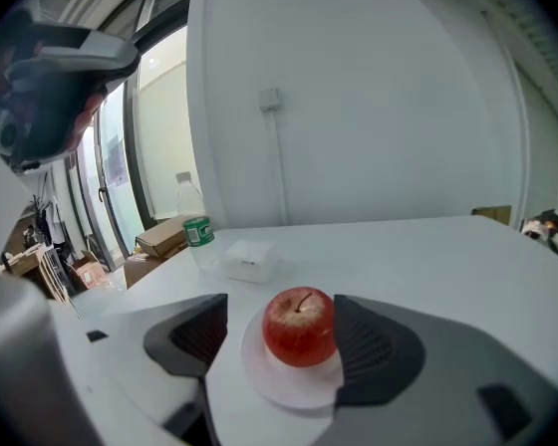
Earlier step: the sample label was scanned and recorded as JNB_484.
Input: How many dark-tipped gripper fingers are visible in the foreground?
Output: Two
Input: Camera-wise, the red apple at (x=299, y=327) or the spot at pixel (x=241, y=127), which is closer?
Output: Looks like the red apple at (x=299, y=327).
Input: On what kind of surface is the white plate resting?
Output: A white tabletop
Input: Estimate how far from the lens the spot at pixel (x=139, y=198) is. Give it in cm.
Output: Maybe 104.3 centimeters.
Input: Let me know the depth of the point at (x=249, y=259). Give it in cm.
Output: Depth: 26.4 centimeters.
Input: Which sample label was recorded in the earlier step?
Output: The recorded sample label was JNB_484.
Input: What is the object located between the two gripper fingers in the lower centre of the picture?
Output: A red apple
